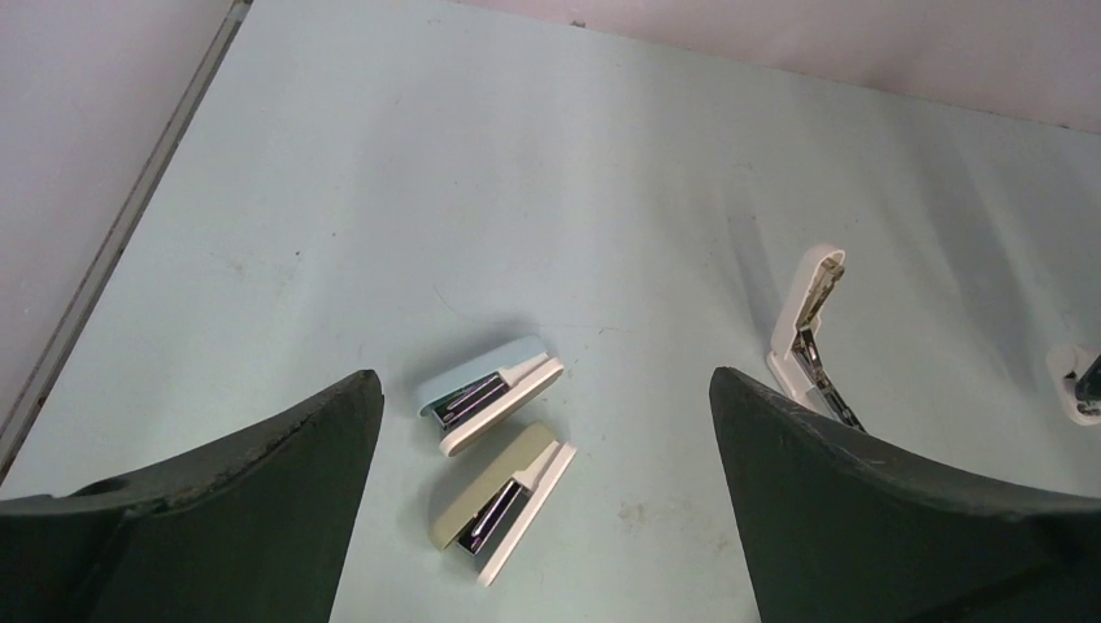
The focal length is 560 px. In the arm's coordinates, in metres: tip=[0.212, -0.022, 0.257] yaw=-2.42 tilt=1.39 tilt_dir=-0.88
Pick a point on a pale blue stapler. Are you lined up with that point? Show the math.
Pale blue stapler: at (491, 393)
Where the gripper would land, going straight down: (487, 518)
Error right in the picture ≈ -0.002 m
Error up in the picture ≈ 0.082 m
Picture right, in the arm's axes = (cos(yaw), sin(yaw)) = (cos(-2.42), sin(-2.42)) = (-0.751, -0.661)
Picture up, in the arm's axes = (-sin(yaw), cos(yaw)) = (0.661, -0.751)
Move = error right * picture right + error up * picture up = -0.002 * (-0.751, -0.661) + 0.082 * (0.661, -0.751) = (0.056, -0.060) m
Target = tip + move = (0.212, -0.022) + (0.056, -0.060) = (0.268, -0.082) m
Distance to move = sqrt(0.056^2 + (-0.060)^2) = 0.082 m
Lined up (within 0.02 m)? 0.082 >= 0.02, so no
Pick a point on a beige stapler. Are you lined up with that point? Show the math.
Beige stapler: at (505, 504)
Where the gripper would land, going straight down: (487, 518)
Error right in the picture ≈ 0.011 m
Error up in the picture ≈ 0.009 m
Picture right, in the arm's axes = (cos(yaw), sin(yaw)) = (cos(-2.42), sin(-2.42)) = (-0.751, -0.661)
Picture up, in the arm's axes = (-sin(yaw), cos(yaw)) = (0.661, -0.751)
Move = error right * picture right + error up * picture up = 0.011 * (-0.751, -0.661) + 0.009 * (0.661, -0.751) = (-0.002, -0.014) m
Target = tip + move = (0.212, -0.022) + (-0.002, -0.014) = (0.210, -0.036) m
Distance to move = sqrt((-0.002)^2 + (-0.014)^2) = 0.014 m
Lined up (within 0.02 m)? 0.014 < 0.02, so yes
